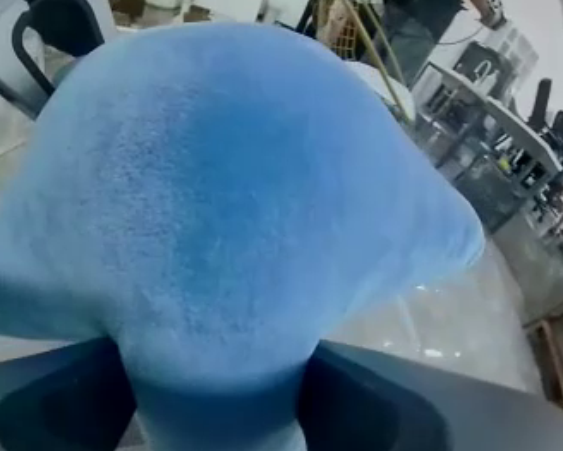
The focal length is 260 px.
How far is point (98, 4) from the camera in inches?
4.67

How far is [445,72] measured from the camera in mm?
2315

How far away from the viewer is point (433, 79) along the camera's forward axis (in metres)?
2.773

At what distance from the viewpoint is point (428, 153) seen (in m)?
2.535

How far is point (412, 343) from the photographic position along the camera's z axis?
1.275 feet

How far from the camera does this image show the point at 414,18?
0.939 metres
